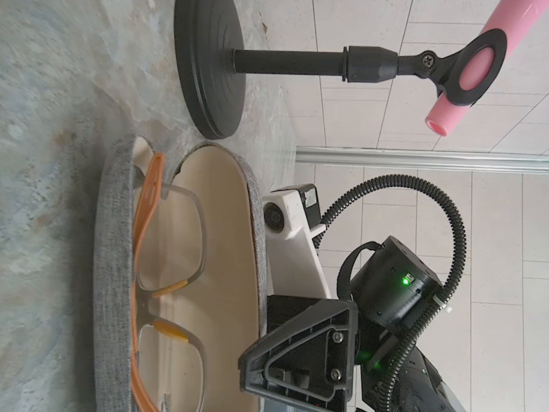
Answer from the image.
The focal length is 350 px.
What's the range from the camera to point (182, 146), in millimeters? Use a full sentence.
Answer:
Measured from the camera, point (182, 146) is 255 mm away.
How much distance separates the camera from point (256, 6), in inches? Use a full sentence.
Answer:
From the viewpoint of this photo, point (256, 6) is 17.2 in away.
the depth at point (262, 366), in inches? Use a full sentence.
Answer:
Point (262, 366) lies at roughly 7.0 in from the camera.
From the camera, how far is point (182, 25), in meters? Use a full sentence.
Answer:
The distance between the lens and point (182, 25) is 0.243 m.
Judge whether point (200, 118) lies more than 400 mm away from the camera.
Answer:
No
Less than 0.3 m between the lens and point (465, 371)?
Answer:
No
